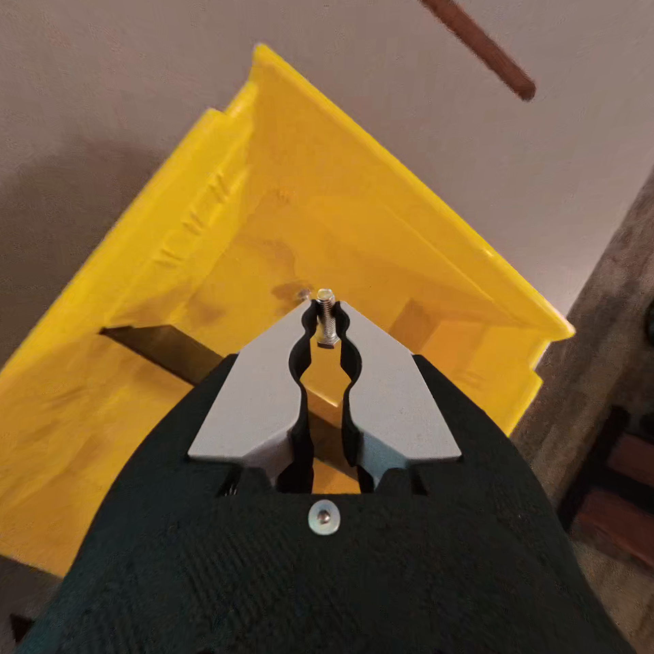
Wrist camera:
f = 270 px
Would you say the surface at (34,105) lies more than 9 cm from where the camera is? Yes.
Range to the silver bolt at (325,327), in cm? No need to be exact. 15 cm.
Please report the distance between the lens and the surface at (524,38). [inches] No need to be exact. 10 in.
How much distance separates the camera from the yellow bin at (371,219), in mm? 173 mm.
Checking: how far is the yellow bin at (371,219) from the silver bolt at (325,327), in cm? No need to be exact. 8 cm.
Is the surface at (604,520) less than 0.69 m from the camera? No.
